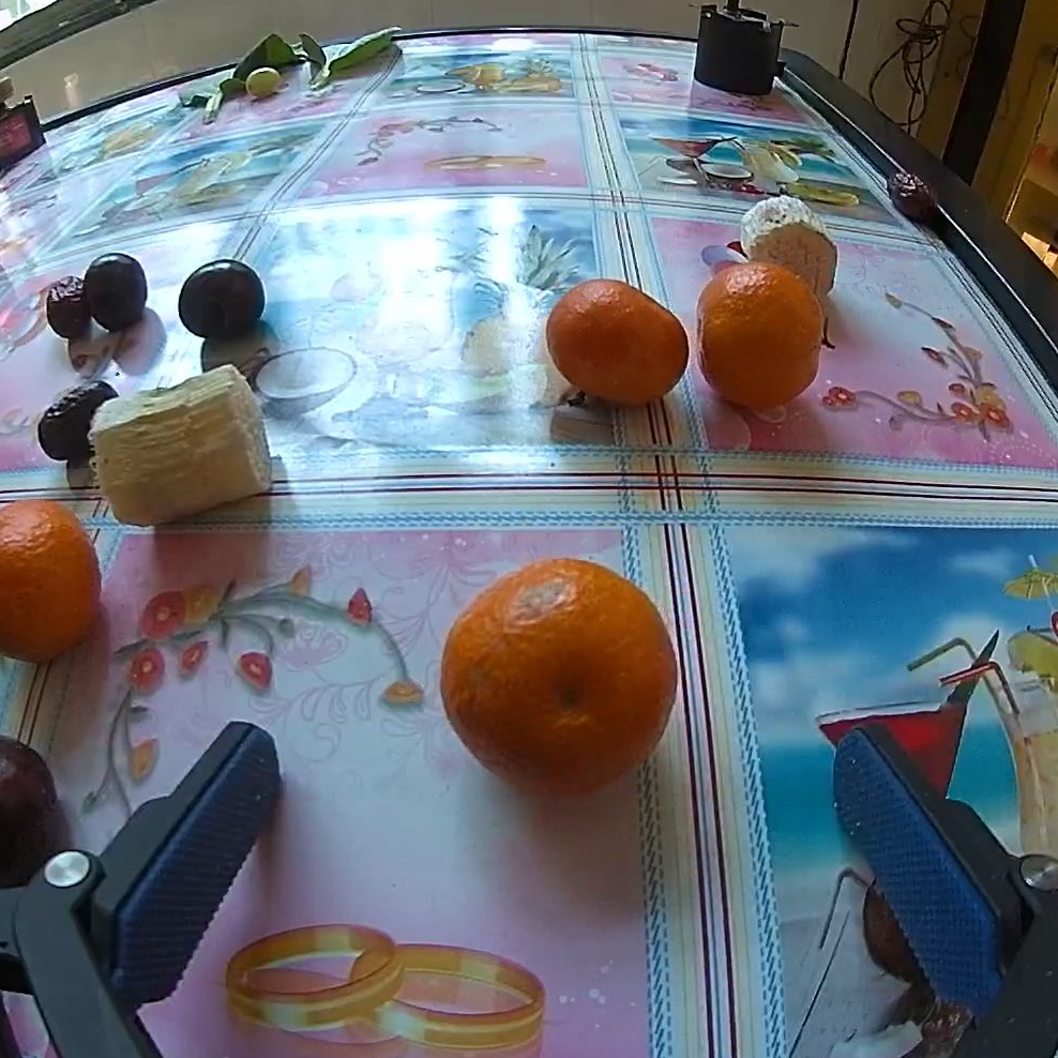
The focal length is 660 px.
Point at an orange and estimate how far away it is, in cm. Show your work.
Pixel: (558, 664)
Opposite edges: (455, 729), (664, 625)
Size in the image = √((664 - 455)² + (729 - 625)²) = 233 px
Physical size ≈ 3.5 cm
Distance from the camera = focal length · physical size / size in the image = 660 · 3.5 / 233 = 9.9 cm
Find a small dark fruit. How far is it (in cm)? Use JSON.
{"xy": [64, 427], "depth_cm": 14.1}
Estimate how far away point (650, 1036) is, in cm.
8.0
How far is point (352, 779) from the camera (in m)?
0.108
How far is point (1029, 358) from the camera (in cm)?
19.1
